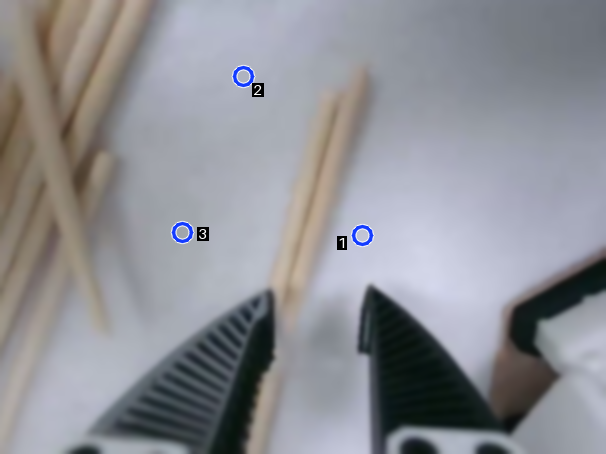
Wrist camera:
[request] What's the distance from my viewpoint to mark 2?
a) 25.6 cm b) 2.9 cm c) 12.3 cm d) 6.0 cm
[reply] c)
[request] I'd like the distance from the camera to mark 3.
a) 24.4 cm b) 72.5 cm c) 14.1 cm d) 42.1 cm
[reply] c)
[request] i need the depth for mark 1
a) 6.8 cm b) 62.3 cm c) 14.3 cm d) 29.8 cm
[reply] c)
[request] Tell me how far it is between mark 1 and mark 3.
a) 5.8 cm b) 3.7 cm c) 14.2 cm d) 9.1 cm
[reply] a)
